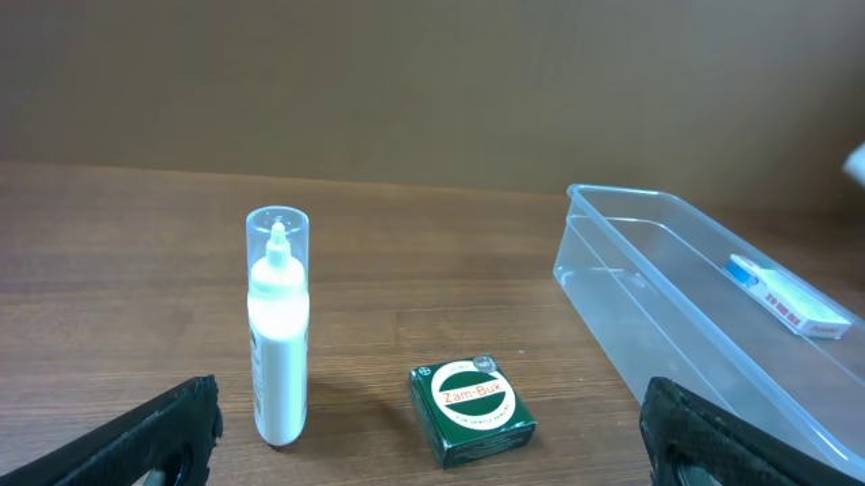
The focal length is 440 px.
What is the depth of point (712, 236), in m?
0.415
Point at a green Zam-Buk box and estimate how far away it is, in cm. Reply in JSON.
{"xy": [479, 424], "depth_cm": 26.7}
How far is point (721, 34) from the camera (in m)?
0.599
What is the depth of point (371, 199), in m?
0.569
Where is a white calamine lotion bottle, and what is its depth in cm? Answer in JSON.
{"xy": [277, 223], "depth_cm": 20.6}
